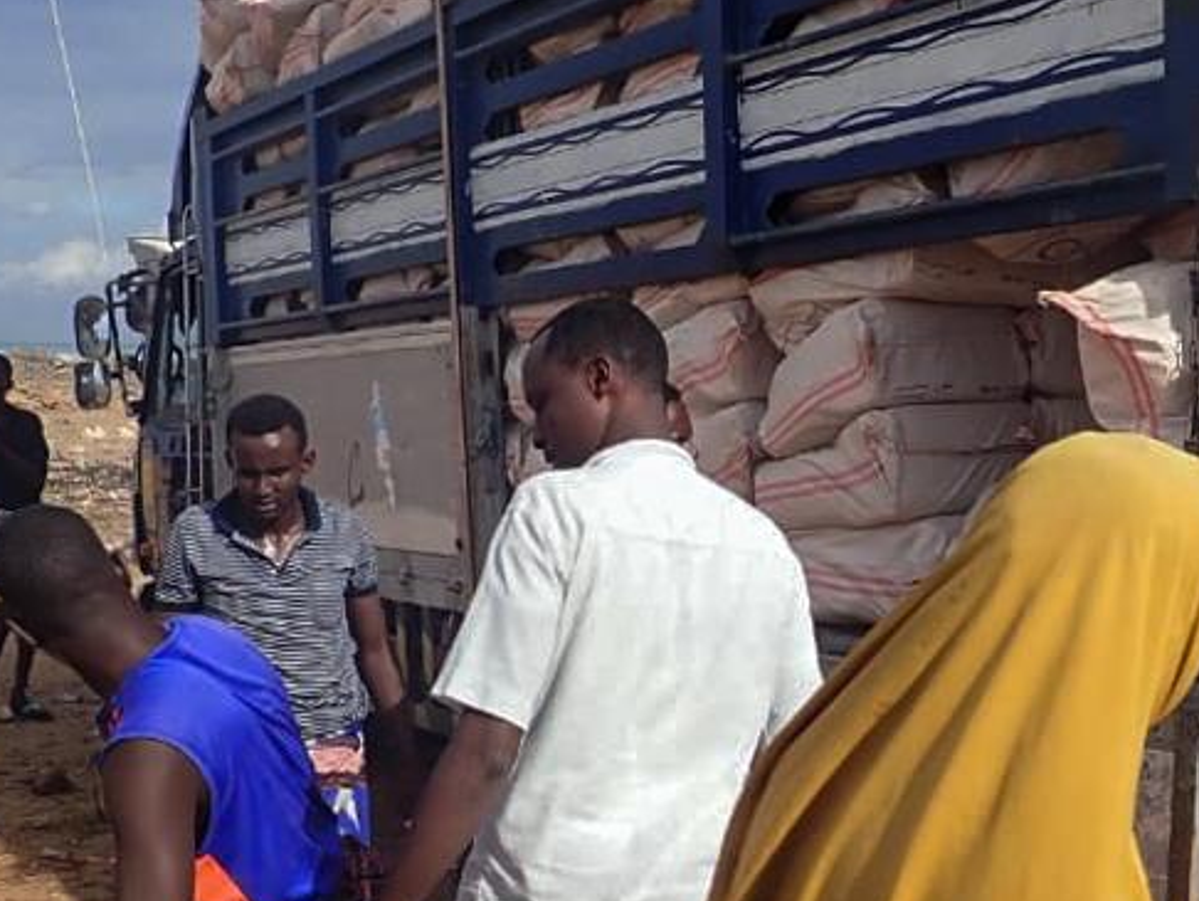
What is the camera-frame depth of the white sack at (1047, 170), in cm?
351.2
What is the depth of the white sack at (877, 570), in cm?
401.2
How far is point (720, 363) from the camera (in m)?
4.36
